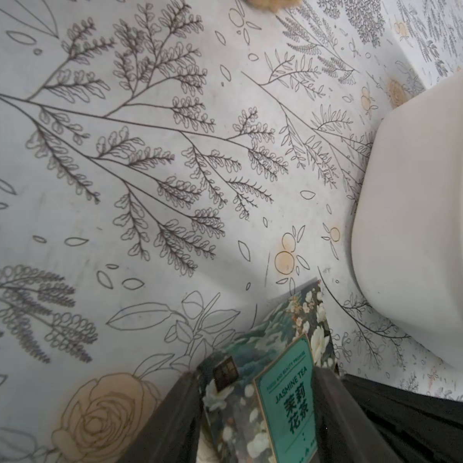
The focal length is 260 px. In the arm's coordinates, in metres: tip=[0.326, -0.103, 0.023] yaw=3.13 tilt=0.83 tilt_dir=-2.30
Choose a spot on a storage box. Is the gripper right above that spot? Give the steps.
Storage box: pixel (411, 199)
Going straight down, the gripper lands at: (239, 372)
Gap right in the picture ≈ 0.074 m
Gap up in the picture ≈ 0.068 m
Picture right, in the arm's axes = (cos(yaw), sin(yaw)) = (cos(3.13), sin(3.13)) = (-1.000, 0.012)
Picture up, in the arm's axes = (-sin(yaw), cos(yaw)) = (-0.012, -1.000)
Move = gap right × picture right + gap up × picture up = 0.074 × (-1.000, 0.012) + 0.068 × (-0.012, -1.000) = (-0.075, -0.067) m
New position = tip + move = (0.326, -0.103) + (-0.075, -0.067) = (0.251, -0.170) m
Distance to move = √((-0.075)² + (-0.067)²) = 0.101 m
Lined up (within 0.02 m)? 0.101 ≥ 0.02, so no
